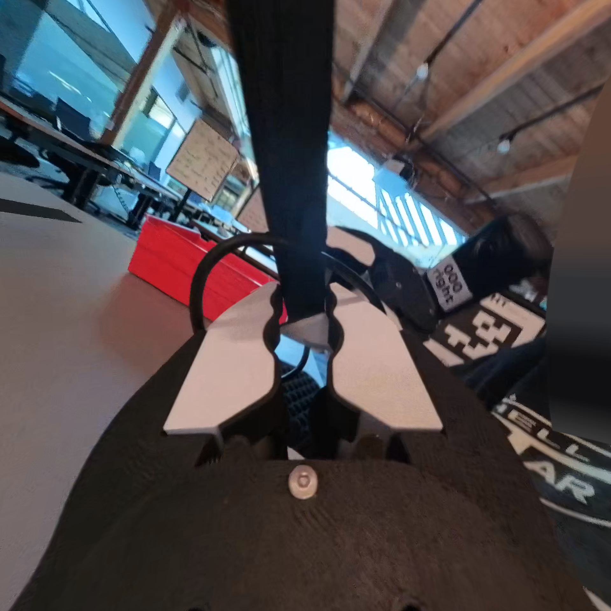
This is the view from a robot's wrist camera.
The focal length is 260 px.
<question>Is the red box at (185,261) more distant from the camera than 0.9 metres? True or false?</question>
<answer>false</answer>
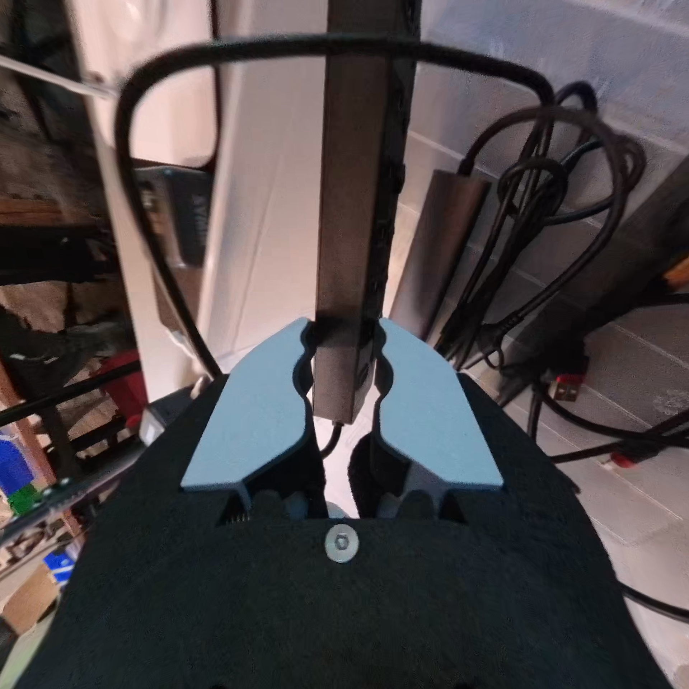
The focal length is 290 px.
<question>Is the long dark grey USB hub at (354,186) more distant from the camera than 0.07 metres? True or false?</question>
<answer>true</answer>
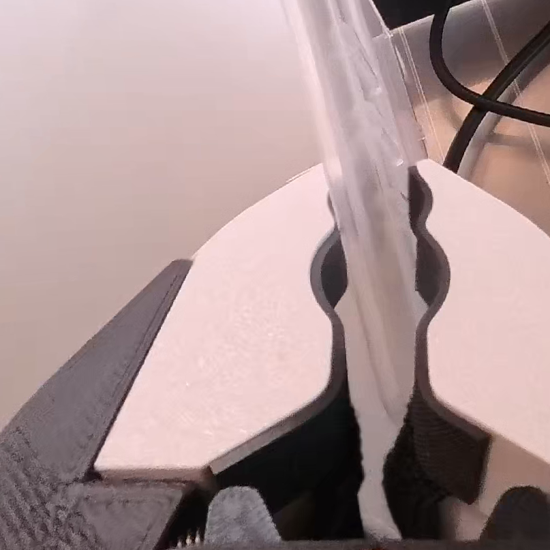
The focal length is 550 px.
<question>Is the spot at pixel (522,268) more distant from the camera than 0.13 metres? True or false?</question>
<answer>false</answer>
